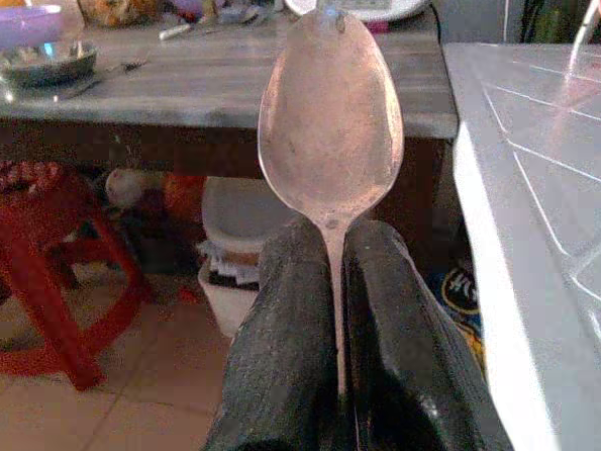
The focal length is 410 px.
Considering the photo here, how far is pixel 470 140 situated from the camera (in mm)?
315

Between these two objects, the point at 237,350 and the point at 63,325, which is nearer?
the point at 237,350

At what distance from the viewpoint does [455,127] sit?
0.354 metres

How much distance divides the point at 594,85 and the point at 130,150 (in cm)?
50.4

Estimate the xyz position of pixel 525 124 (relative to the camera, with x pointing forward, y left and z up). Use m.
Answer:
(0.336, -0.187, 0.083)

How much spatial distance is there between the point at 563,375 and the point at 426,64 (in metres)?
0.449

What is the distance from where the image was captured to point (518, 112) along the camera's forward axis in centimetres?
36.2

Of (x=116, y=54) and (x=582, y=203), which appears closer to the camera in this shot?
(x=582, y=203)

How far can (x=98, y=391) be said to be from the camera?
95.0cm

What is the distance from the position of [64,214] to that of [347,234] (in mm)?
890

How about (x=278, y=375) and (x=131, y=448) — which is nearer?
(x=278, y=375)

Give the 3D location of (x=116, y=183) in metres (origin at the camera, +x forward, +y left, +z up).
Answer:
(1.125, 0.507, 0.116)

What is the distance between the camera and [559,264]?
0.625 feet

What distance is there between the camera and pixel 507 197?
0.242 meters

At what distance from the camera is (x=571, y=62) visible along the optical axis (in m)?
0.502

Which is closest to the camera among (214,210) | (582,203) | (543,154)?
(582,203)

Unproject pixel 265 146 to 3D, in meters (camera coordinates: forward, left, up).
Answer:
(0.121, 0.011, 0.024)

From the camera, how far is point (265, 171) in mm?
119

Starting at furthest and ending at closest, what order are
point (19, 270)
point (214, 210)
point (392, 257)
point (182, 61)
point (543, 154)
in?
point (214, 210) → point (19, 270) → point (182, 61) → point (543, 154) → point (392, 257)

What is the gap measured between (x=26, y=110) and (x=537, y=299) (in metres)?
0.522

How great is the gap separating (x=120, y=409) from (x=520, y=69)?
3.246 feet

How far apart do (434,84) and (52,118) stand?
424 millimetres

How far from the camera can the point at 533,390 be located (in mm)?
141
